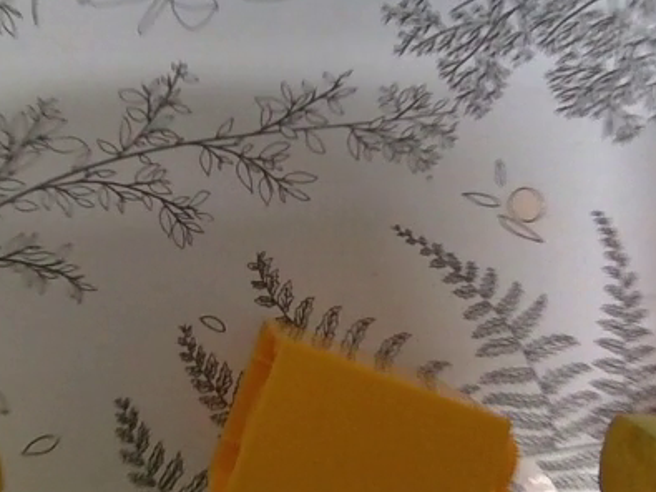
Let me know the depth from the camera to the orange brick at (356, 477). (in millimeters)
97 mm.

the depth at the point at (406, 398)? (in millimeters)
98 mm.

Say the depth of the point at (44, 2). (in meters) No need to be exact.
0.12 m.

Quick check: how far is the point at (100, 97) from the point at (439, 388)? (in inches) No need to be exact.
3 in.

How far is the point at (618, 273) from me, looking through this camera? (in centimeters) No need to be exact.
14 cm.

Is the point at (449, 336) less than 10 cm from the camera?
No.

